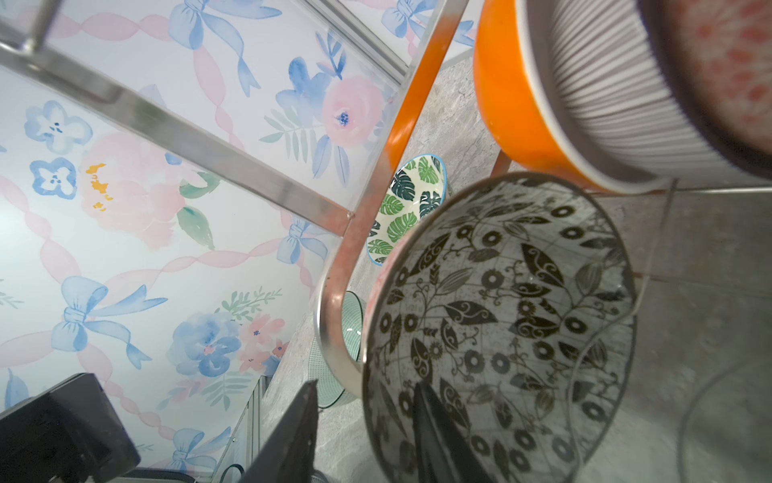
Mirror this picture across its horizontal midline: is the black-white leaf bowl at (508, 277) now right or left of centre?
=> Right.
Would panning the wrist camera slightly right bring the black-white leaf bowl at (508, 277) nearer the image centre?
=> Yes.
